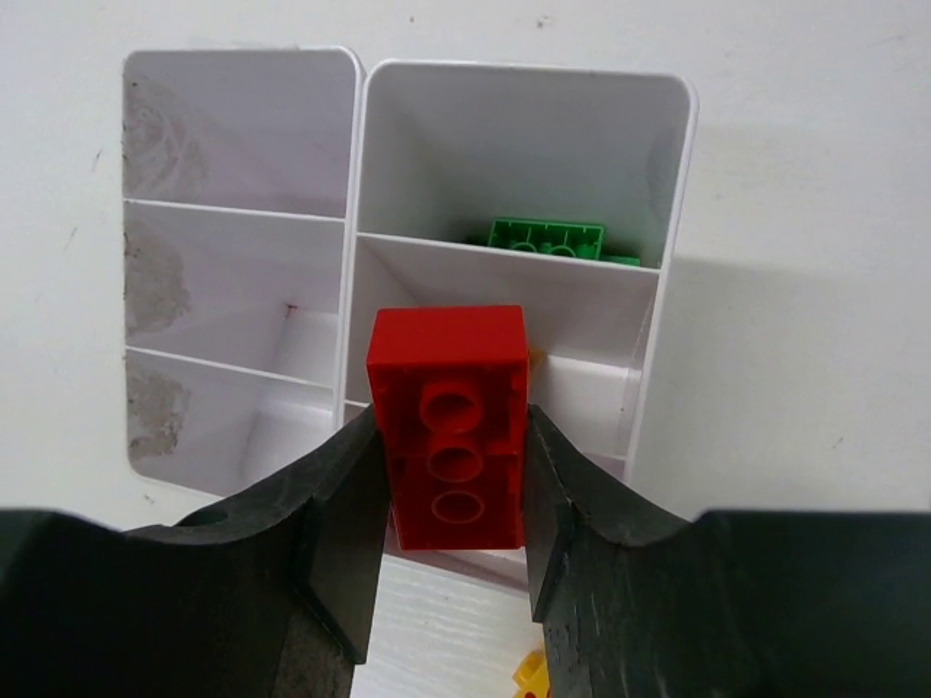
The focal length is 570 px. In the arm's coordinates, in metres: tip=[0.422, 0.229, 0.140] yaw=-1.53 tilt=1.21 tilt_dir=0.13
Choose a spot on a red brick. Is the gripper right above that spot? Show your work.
Red brick: at (445, 364)
Going straight down, the gripper lands at: (455, 418)
Error right in the picture ≈ 0.010 m
Error up in the picture ≈ 0.002 m
Picture right, in the arm's axes = (cos(yaw), sin(yaw)) = (cos(-1.53), sin(-1.53)) = (0.041, -0.999)
Picture up, in the arm's axes = (-sin(yaw), cos(yaw)) = (0.999, 0.041)
Move = error right · picture right + error up · picture up = 0.010 · (0.041, -0.999) + 0.002 · (0.999, 0.041) = (0.002, -0.010) m
Target = tip + move = (0.422, 0.229) + (0.002, -0.010) = (0.424, 0.219) m
Length of the move = √(0.002² + (-0.010)²) = 0.010 m
Lined up (within 0.02 m)? 0.010 < 0.02, so yes
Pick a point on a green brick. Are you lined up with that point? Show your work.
Green brick: at (546, 236)
Going straight down, the gripper lands at: (455, 418)
Error right in the picture ≈ 0.018 m
Error up in the picture ≈ 0.090 m
Picture right, in the arm's axes = (cos(yaw), sin(yaw)) = (cos(-1.53), sin(-1.53)) = (0.041, -0.999)
Picture up, in the arm's axes = (-sin(yaw), cos(yaw)) = (0.999, 0.041)
Move = error right · picture right + error up · picture up = 0.018 · (0.041, -0.999) + 0.090 · (0.999, 0.041) = (0.091, -0.014) m
Target = tip + move = (0.422, 0.229) + (0.091, -0.014) = (0.513, 0.215) m
Length of the move = √(0.091² + (-0.014)²) = 0.092 m
Lined up (within 0.02 m)? 0.092 ≥ 0.02, so no
